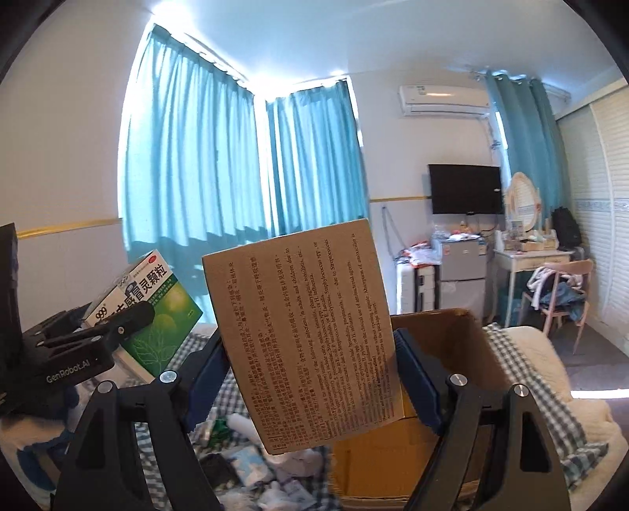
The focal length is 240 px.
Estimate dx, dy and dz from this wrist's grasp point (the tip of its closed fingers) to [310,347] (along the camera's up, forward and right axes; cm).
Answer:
(0.4, -3.7, -0.2)

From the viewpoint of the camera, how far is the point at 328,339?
0.305 ft

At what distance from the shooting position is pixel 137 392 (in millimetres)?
59

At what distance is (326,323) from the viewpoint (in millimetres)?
93

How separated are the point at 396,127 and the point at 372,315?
230.5cm

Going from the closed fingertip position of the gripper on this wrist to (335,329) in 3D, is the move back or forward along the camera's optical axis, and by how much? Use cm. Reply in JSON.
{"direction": "back", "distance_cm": 3.6}

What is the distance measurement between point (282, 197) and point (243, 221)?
22.47 inches

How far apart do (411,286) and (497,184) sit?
4.187 feet

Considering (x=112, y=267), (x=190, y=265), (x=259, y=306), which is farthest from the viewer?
(x=190, y=265)

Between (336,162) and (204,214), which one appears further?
(336,162)

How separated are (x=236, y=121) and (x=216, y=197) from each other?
805 mm

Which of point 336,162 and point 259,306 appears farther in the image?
point 336,162

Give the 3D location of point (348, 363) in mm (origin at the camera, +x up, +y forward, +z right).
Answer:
(-41, 93, 14)

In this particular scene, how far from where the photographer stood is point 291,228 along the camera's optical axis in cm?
239.8

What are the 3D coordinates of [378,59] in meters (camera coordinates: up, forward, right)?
(1.866, 1.576, 0.594)

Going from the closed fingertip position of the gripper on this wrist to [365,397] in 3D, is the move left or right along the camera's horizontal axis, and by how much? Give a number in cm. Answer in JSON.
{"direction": "right", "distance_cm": 2.2}

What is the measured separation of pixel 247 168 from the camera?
1.970 metres

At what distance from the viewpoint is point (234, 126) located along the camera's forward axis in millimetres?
1722

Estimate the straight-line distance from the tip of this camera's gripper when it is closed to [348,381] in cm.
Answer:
4.1

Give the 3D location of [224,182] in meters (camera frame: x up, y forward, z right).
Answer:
(0.582, 1.596, -0.634)

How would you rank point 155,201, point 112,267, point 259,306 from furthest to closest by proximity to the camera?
point 155,201 → point 112,267 → point 259,306

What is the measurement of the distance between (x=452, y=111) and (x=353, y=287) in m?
2.404

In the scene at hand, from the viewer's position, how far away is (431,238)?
1889 millimetres

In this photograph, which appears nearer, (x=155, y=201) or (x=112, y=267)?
(x=112, y=267)

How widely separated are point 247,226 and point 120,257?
126.3cm

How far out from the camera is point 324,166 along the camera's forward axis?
2.199m

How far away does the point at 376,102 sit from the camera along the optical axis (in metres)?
1.879
